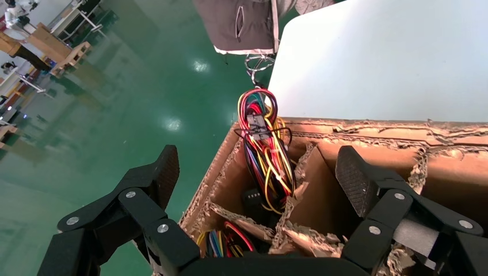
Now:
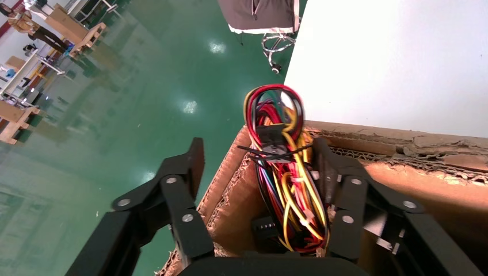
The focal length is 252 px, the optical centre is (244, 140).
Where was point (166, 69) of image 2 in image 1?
[151, 88]
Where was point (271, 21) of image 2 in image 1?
[254, 43]
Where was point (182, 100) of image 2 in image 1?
[167, 117]
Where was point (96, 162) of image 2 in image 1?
[78, 180]
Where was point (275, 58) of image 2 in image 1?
[258, 77]
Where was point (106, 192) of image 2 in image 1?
hidden
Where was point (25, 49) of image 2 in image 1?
[3, 67]
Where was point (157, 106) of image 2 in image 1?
[142, 123]
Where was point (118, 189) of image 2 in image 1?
hidden
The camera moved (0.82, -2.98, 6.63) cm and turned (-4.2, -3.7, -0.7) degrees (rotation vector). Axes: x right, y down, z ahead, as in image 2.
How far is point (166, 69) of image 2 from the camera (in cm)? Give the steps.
Same point in image 1: (151, 88)
Lens distortion: small
Corrected for the turn = (151, 88) rotated by (4.2, 3.7, 0.7) degrees = (168, 69)
Parallax in x = 168 - 166 = 2 px, too small to triangulate
Depth by eye ≈ 266.4 cm
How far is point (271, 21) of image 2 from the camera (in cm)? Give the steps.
Same point in image 1: (254, 43)
Lens distortion: small
Corrected for the turn = (254, 43) rotated by (4.2, 3.7, 0.7) degrees = (272, 21)
Parallax in x = 272 - 271 = 1 px, too small to triangulate
Depth by eye ≈ 117.3 cm
